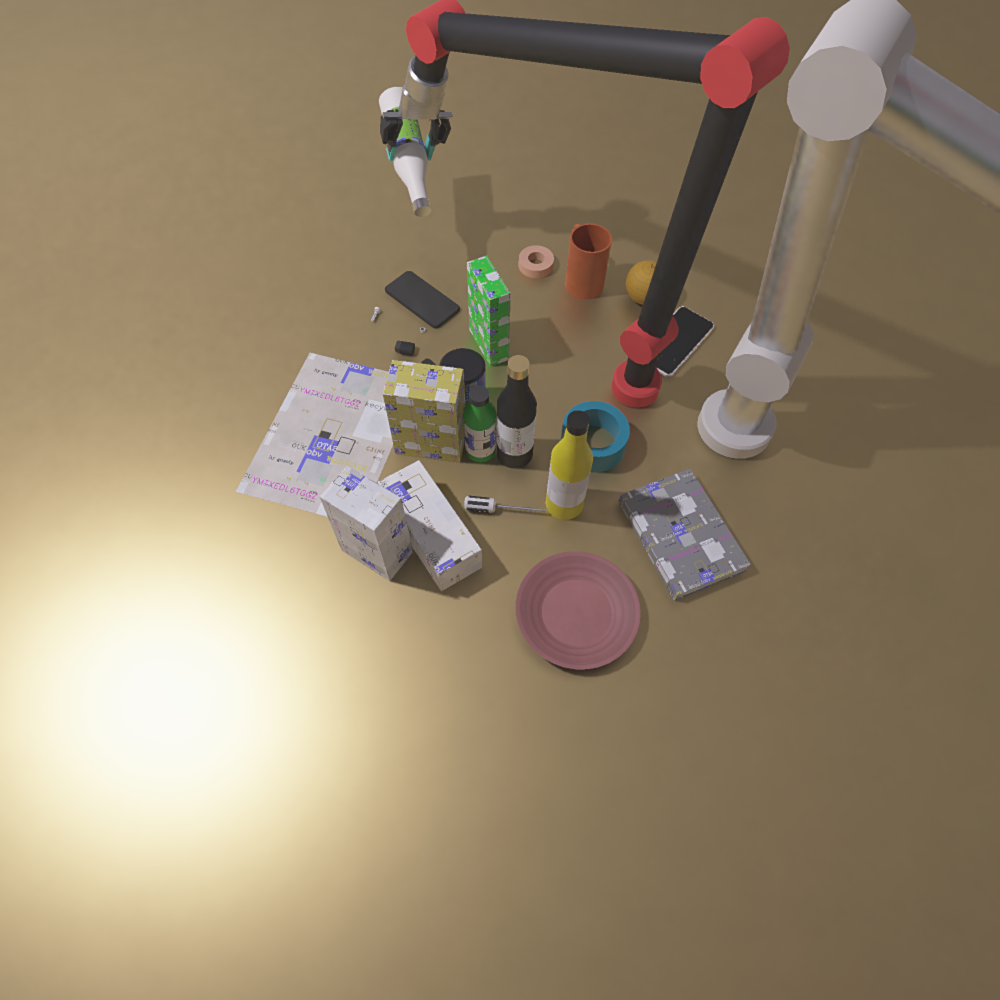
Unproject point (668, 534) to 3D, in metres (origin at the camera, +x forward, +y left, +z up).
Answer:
(1.164, -0.257, -0.053)

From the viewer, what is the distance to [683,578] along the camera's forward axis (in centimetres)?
112.9

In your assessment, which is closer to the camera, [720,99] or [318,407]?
[720,99]

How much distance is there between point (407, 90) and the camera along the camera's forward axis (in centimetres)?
119.3

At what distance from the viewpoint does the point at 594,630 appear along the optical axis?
111.0cm

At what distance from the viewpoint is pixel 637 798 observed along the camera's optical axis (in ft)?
3.29

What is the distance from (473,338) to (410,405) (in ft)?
0.99

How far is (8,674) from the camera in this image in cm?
107.7

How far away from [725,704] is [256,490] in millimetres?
782

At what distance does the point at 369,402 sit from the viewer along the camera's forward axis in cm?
130.8

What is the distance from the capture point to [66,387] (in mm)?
1320

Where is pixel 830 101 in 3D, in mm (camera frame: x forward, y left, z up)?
(755, -327, 394)

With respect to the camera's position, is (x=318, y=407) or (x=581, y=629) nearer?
(x=581, y=629)

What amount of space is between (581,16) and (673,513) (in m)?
1.40

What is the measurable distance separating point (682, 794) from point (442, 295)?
93.7 cm

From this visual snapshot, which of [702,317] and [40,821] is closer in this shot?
[40,821]

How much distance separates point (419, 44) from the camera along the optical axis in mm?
1103

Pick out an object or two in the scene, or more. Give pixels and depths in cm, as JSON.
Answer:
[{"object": "book", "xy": [683, 534], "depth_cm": 116.4}, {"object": "phone", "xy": [422, 299], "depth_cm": 141.3}]
